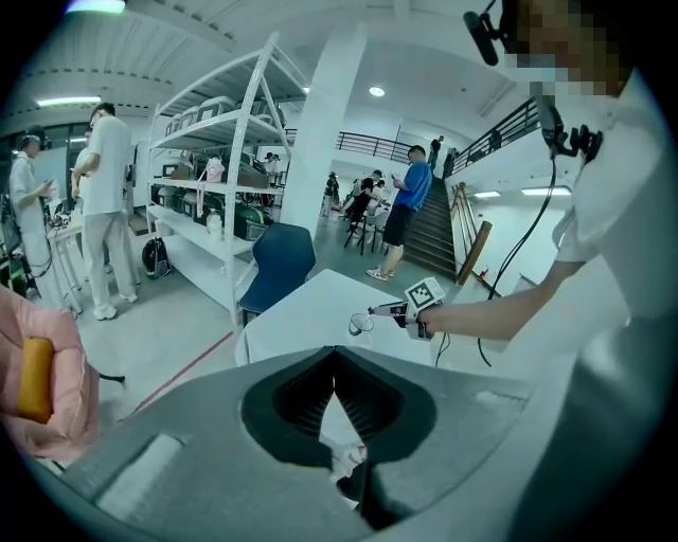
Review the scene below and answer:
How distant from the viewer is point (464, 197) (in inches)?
129.78

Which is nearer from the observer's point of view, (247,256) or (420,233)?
(247,256)

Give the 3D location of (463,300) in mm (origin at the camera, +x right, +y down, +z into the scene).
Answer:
(2084, 517, 2252)

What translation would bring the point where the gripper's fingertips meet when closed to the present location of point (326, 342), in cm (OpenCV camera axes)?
(-4.8, 19.4, 40.1)

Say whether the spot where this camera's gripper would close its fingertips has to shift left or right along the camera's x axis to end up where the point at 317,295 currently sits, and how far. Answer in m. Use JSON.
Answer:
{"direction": "left", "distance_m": 0.106}

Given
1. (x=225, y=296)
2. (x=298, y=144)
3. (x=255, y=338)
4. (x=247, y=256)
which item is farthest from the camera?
(x=247, y=256)

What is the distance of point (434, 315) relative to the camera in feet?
1.156

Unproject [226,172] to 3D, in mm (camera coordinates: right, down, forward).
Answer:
(-806, -700, 904)

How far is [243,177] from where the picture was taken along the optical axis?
2.953 ft

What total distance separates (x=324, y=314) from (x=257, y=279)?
2.285 ft

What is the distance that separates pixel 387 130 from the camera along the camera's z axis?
15.319ft

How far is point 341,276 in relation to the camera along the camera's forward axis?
94.3 cm

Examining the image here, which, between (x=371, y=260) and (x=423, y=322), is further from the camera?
(x=371, y=260)

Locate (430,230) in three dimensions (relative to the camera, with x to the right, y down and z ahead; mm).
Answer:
(2185, -929, 3440)

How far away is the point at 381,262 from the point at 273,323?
7.828 ft

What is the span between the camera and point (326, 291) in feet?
2.533

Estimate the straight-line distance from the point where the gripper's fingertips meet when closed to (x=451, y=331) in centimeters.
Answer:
36.0

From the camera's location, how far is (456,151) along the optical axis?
4.378m

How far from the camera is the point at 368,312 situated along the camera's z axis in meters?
0.708

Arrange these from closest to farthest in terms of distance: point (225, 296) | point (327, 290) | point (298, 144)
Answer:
point (327, 290), point (298, 144), point (225, 296)

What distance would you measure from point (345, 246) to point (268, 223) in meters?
1.787

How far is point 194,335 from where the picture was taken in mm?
933

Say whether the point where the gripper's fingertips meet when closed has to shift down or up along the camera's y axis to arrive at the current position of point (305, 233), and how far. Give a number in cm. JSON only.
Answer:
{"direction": "up", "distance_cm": 31.5}

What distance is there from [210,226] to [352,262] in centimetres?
187.0

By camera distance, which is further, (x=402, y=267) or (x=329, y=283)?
(x=402, y=267)

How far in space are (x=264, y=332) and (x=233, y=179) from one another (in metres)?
0.814

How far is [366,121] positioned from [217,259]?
6725mm
